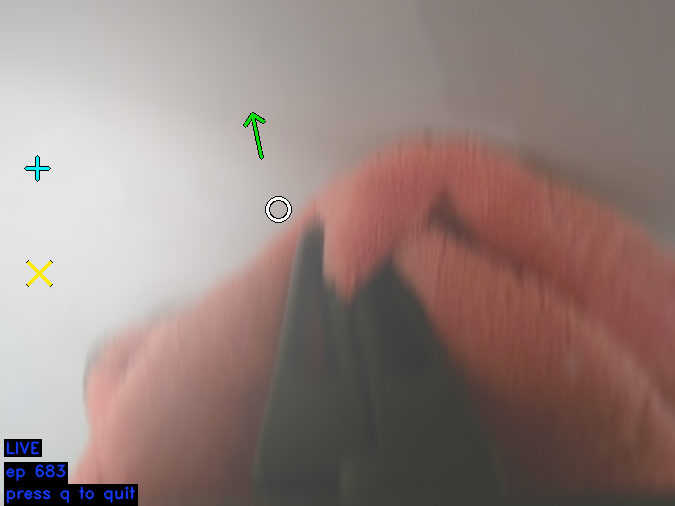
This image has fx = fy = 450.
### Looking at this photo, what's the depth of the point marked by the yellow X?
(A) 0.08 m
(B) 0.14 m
B

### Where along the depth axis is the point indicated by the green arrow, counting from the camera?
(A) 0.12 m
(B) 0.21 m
A

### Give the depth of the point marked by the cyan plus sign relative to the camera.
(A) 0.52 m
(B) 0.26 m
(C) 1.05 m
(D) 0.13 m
D

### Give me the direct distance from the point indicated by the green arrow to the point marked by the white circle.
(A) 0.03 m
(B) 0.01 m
A

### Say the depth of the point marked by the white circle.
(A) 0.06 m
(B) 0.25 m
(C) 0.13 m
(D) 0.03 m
C

